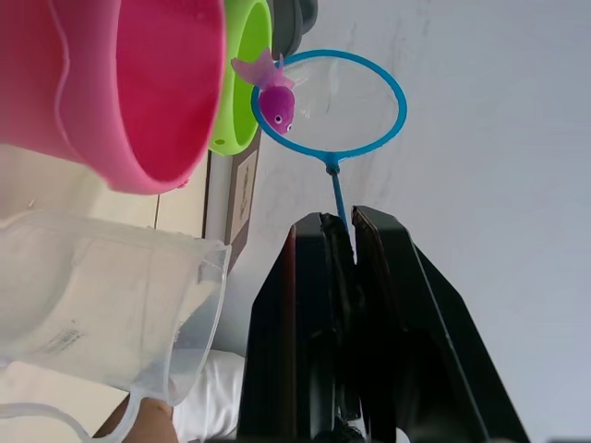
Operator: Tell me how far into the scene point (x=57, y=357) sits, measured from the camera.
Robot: 18.8 centimeters
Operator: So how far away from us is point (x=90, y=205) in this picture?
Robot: 27.8 centimeters
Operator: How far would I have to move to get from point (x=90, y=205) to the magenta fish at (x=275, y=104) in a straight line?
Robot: 18.4 centimeters
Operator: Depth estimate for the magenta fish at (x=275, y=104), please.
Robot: 17.7 centimeters
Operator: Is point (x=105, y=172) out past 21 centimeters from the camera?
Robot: no
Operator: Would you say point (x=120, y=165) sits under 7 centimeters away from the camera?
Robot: no
